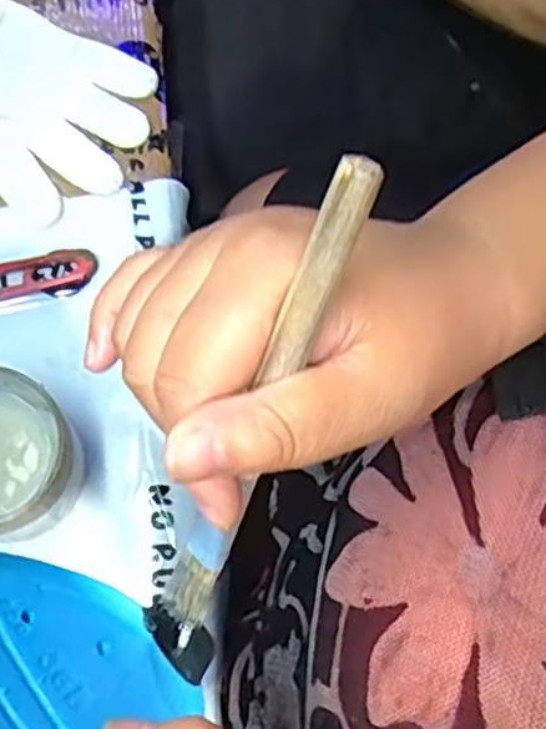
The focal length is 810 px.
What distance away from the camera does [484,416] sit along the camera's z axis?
297mm

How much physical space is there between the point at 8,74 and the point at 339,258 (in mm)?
412

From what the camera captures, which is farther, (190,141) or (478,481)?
(190,141)

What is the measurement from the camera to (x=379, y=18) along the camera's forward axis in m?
0.667

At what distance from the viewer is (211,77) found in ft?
2.270

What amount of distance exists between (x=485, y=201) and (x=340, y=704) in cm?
18.4

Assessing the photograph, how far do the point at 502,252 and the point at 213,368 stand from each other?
100mm

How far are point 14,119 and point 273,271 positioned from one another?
0.373 m

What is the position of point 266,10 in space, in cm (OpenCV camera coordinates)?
(-0.6, -29.8, 70.5)

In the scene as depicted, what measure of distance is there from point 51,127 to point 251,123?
21.1 centimetres

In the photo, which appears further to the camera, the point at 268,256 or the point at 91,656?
the point at 91,656

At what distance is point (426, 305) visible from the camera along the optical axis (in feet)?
0.740

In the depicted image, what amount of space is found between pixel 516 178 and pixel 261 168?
16.70 inches

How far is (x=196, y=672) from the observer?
252mm

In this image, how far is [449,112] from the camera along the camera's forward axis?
68.8 cm

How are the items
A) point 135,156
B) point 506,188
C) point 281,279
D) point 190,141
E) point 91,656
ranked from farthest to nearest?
point 190,141
point 135,156
point 506,188
point 91,656
point 281,279

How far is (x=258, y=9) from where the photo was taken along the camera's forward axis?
27.81 inches

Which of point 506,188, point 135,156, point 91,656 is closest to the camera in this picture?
point 91,656

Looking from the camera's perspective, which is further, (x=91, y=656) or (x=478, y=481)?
(x=478, y=481)

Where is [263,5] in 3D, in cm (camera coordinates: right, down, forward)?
(-0.8, -30.2, 70.7)

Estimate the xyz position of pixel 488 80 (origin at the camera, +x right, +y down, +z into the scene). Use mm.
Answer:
(175, -230, 678)

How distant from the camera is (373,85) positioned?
675mm

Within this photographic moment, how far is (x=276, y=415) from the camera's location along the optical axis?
7.79 inches
